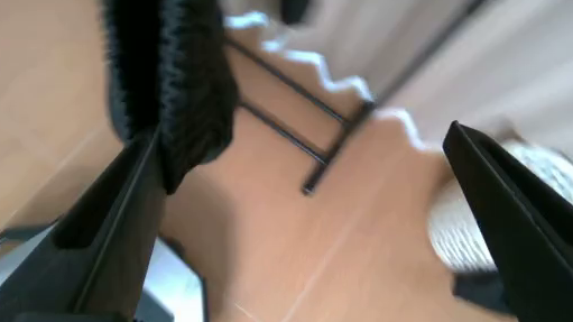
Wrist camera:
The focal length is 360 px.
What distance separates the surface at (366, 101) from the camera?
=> 51.5 in
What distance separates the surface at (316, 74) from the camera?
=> 51.8 in
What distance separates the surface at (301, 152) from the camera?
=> 49.0 in
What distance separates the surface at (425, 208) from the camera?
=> 49.4 in
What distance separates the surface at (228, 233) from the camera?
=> 45.5 in
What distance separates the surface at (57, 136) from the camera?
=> 45.4 in
